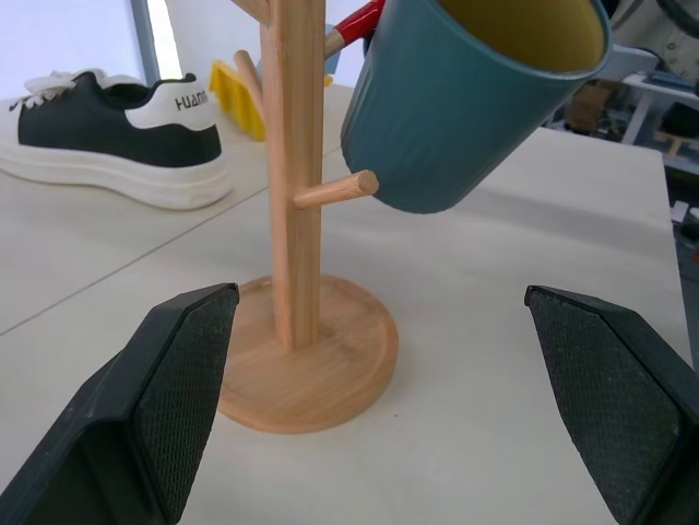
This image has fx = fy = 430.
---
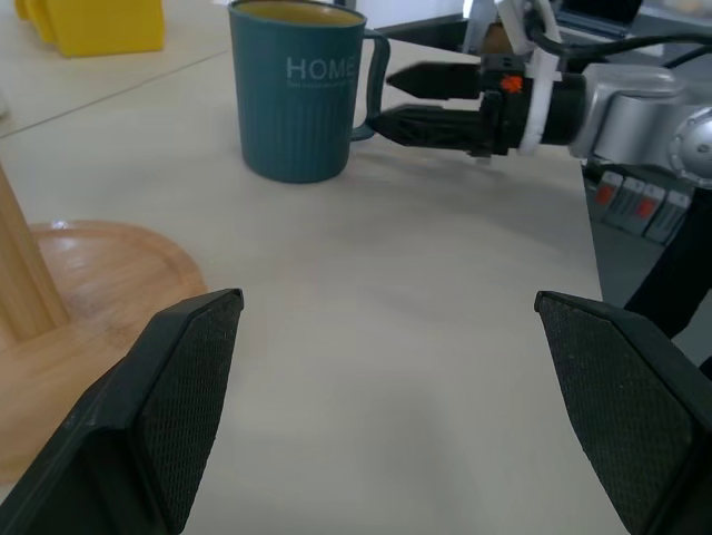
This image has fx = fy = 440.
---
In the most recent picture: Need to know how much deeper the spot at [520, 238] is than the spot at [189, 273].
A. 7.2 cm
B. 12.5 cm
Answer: A
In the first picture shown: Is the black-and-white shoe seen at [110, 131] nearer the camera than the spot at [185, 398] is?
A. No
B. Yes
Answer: A
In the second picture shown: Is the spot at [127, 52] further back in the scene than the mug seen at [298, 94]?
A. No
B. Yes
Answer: B
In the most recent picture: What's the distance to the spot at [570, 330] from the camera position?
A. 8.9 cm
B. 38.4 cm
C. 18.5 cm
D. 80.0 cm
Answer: A
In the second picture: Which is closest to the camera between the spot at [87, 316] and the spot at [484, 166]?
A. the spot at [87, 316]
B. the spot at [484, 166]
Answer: A
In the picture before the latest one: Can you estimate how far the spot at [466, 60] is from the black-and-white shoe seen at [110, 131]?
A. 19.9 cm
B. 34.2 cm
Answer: B
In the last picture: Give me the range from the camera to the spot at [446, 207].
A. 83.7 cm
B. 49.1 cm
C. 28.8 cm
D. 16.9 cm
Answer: C
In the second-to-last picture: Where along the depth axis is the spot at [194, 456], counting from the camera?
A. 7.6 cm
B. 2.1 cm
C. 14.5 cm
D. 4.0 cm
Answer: A
